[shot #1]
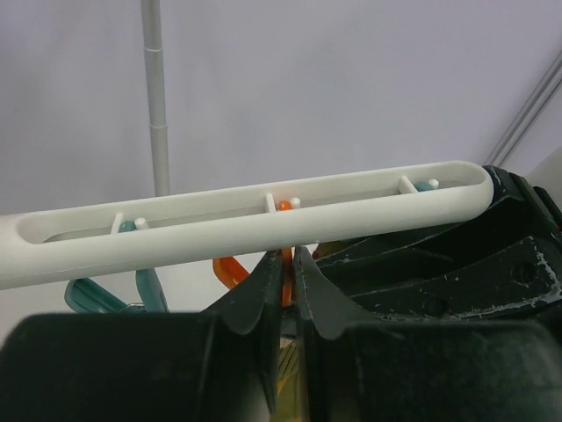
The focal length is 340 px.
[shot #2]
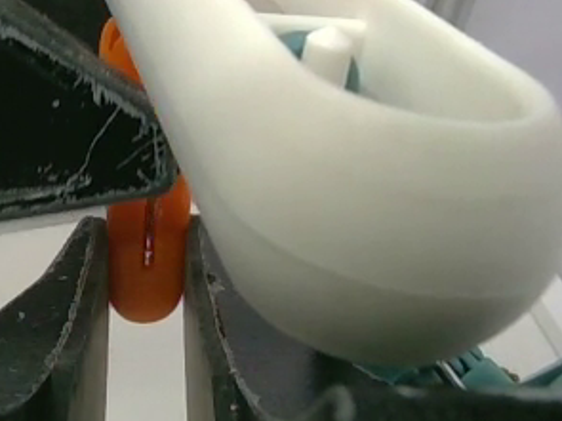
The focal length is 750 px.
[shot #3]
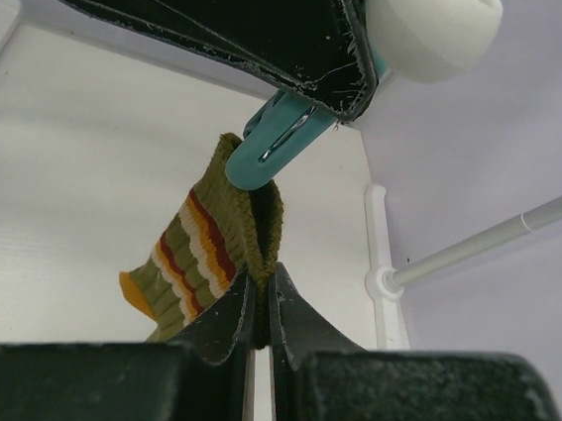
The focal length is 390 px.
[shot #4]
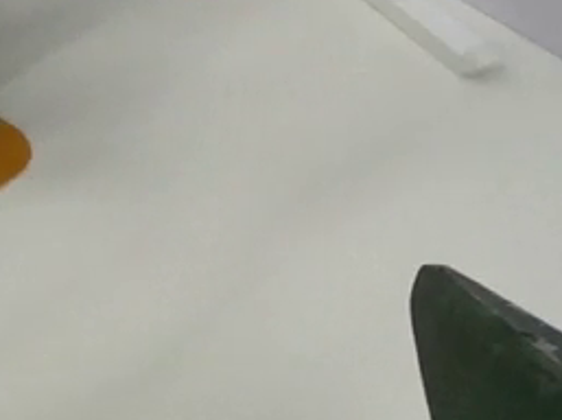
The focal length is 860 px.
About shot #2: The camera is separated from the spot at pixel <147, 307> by 0.133 m.
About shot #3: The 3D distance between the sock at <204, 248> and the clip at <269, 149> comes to 0.073 m.
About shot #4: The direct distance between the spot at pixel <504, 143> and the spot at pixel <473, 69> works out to 0.069 m.
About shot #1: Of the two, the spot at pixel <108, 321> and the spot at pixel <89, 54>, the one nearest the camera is the spot at pixel <108, 321>.
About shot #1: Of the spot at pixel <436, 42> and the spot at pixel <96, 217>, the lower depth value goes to the spot at pixel <96, 217>.
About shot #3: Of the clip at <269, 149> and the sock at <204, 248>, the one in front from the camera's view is the clip.
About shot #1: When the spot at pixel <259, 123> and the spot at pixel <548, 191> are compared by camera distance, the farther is the spot at pixel <259, 123>.
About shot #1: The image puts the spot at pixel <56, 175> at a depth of 0.548 m.
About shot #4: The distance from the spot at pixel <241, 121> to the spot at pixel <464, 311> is 0.531 m.
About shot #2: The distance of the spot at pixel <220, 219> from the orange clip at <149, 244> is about 0.072 m.
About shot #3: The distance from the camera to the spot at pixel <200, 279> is 0.181 m.
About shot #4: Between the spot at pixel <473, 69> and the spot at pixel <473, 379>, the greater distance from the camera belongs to the spot at pixel <473, 69>.
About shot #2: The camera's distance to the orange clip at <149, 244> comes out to 0.127 m.
